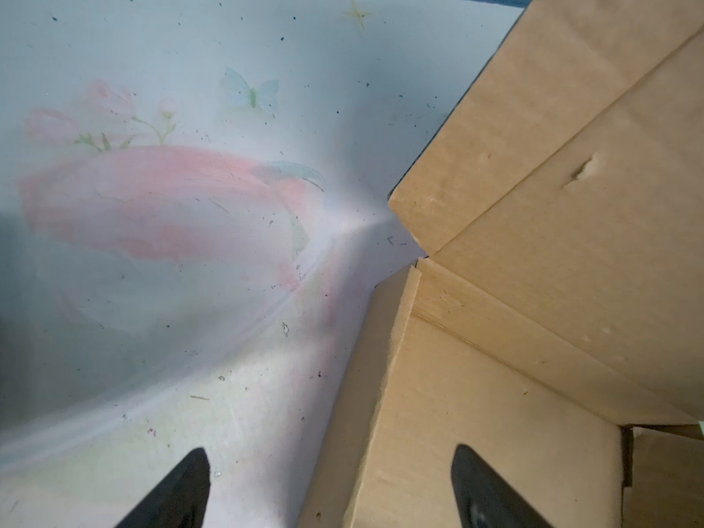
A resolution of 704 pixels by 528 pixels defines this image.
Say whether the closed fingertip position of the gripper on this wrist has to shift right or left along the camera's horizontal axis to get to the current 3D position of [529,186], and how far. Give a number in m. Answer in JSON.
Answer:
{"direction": "right", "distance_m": 0.081}

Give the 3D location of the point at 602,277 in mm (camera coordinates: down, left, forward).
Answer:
(7, -124, 158)

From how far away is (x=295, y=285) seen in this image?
204mm

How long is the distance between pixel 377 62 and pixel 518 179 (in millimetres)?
229

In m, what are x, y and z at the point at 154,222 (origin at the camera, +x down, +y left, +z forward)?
(-0.024, 0.125, 0.179)

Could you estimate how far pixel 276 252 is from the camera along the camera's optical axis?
8.06 inches

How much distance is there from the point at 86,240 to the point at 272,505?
181mm

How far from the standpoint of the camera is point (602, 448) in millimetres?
276

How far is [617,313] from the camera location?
0.175 m

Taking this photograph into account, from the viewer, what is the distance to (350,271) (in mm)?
224

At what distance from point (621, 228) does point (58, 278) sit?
27.6cm

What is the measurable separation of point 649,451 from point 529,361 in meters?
0.140

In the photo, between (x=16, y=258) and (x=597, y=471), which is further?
(x=597, y=471)

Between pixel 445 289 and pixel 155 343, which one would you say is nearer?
pixel 155 343

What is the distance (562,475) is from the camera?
0.249 meters

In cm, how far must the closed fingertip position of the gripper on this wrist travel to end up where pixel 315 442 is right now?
10.2

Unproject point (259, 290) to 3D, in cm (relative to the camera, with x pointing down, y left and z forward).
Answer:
(1.7, 6.3, 19.3)

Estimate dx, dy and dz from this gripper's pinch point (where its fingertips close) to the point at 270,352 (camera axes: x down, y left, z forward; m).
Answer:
(-0.004, 0.044, 0.095)

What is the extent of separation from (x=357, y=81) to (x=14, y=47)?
239mm

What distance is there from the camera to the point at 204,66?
0.740 feet

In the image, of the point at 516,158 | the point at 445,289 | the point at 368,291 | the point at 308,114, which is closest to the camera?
the point at 516,158

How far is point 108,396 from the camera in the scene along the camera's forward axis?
0.473ft

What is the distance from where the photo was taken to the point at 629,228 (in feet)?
0.443

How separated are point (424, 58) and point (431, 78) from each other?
23 mm

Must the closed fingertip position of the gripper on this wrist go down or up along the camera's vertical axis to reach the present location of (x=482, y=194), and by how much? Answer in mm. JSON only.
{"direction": "up", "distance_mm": 86}

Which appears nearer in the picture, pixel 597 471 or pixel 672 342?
pixel 672 342

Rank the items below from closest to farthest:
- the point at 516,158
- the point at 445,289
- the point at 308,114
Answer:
the point at 516,158 < the point at 445,289 < the point at 308,114
